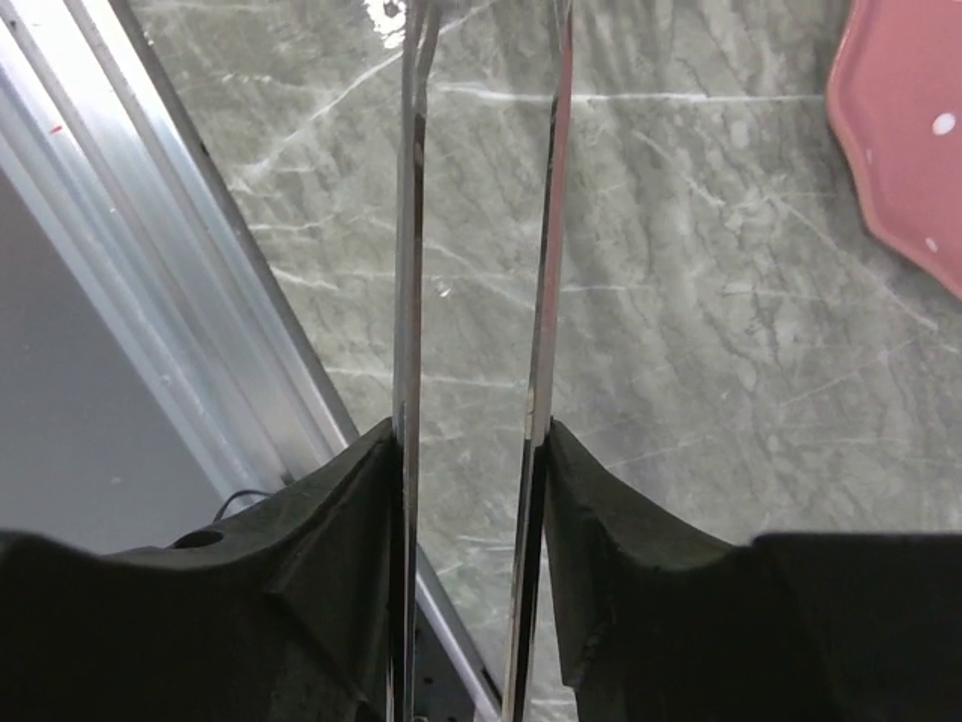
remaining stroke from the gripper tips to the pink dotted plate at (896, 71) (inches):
4.8
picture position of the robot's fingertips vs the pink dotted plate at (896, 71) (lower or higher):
lower
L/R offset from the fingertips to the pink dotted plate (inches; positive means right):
+5.6
